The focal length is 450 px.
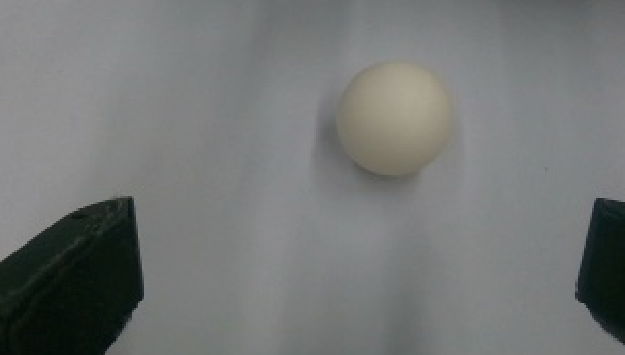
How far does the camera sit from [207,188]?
17.3cm

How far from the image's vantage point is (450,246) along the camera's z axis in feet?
0.52

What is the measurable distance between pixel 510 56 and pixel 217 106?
0.13 meters

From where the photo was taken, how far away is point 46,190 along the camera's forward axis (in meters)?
0.18

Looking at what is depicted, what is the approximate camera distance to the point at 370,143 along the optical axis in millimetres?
149

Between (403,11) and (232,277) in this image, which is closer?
(232,277)

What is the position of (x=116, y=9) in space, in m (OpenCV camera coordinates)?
(-0.094, -0.081, 0.216)

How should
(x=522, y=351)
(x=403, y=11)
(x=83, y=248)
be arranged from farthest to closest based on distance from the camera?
(x=403, y=11)
(x=522, y=351)
(x=83, y=248)

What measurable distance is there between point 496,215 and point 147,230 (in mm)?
129

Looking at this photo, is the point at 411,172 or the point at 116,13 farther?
the point at 116,13

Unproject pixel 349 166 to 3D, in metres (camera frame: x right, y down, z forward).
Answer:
(0.014, -0.004, 0.174)

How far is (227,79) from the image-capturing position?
0.639 ft

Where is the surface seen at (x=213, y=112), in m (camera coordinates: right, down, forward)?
(-0.041, -0.027, 0.188)

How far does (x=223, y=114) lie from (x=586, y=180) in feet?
0.47

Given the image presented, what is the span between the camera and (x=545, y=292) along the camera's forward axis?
0.15 metres

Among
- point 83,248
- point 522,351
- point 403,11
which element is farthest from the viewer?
point 403,11

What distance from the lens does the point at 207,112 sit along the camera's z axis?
7.41 inches

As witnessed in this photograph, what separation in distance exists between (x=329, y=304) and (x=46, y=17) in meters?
0.19

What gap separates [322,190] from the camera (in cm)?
17.0

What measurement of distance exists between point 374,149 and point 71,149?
124mm

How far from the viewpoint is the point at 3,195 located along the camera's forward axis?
17.6cm

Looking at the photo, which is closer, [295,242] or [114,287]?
[114,287]

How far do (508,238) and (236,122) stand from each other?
4.49 inches
